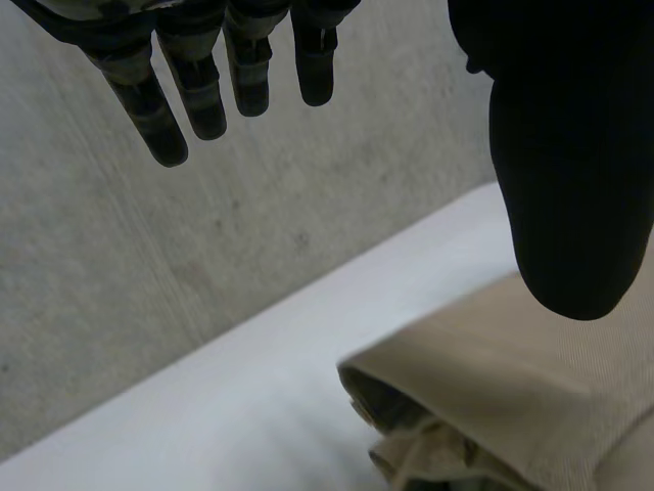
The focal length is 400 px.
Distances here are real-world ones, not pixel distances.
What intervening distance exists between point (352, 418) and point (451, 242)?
0.350 m

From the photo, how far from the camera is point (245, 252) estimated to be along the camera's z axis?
61.8 cm

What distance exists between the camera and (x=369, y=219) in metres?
0.724

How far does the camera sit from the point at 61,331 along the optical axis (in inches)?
19.92

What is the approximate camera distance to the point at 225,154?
60.0cm

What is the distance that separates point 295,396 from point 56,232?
14.95 inches

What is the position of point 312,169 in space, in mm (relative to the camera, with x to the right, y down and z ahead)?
(-26, -133, 668)

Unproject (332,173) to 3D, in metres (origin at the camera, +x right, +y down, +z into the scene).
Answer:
(0.008, -0.129, 0.687)

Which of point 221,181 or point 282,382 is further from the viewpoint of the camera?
point 221,181

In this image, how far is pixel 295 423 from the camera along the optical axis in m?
0.312

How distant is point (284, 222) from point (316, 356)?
292 mm

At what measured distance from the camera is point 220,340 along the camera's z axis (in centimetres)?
58.3

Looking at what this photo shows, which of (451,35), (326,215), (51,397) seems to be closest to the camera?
(51,397)

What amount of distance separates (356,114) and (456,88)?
259 millimetres

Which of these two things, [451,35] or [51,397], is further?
[451,35]

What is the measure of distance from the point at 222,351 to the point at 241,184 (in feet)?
0.812

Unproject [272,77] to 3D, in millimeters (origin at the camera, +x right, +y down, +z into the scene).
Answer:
(-88, -271, 632)

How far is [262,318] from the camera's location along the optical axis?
0.600m

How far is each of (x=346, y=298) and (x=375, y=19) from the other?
52.1 centimetres

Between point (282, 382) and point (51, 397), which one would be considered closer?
point (282, 382)

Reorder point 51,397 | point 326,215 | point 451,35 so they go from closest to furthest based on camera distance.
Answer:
point 51,397 → point 326,215 → point 451,35

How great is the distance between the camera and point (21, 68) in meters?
0.482

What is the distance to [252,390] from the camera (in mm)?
393
